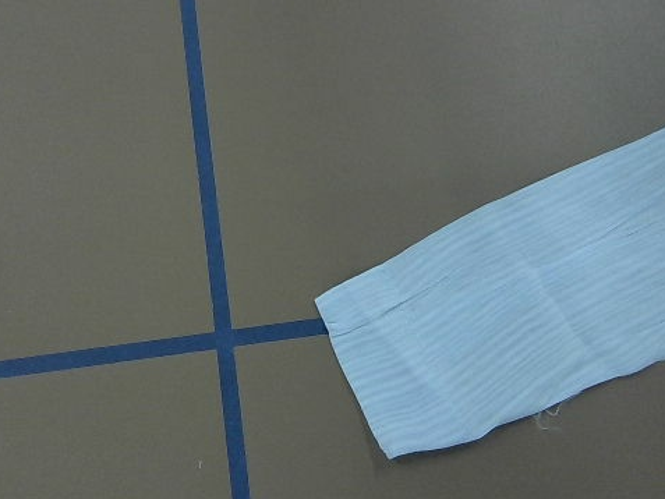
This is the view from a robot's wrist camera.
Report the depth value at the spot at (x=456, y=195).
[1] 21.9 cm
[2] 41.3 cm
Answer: 2
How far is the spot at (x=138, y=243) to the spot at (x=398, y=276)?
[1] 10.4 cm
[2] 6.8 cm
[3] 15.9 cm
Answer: 3
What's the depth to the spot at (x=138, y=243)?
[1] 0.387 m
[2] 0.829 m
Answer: 1
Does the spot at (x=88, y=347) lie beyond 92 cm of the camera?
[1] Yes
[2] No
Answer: 2
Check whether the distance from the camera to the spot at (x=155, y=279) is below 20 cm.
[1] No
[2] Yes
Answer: 1
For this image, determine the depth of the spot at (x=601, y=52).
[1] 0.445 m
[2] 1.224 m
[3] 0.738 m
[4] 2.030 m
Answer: 1
